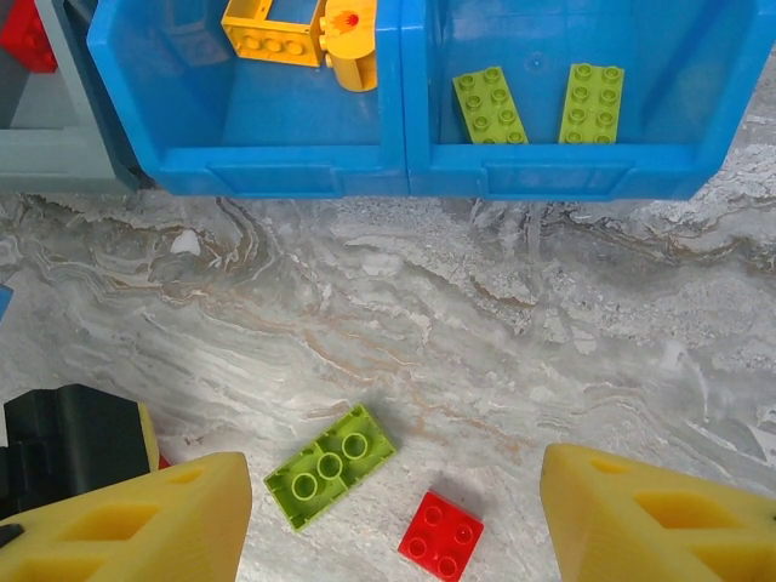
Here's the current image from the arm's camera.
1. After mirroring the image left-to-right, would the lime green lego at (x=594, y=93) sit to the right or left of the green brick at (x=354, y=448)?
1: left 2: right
1
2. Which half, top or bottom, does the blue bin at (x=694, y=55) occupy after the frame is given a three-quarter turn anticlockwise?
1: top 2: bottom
2
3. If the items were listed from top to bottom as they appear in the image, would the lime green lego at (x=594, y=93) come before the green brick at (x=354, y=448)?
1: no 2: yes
2
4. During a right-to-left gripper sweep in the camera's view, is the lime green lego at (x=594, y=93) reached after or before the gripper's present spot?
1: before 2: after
1
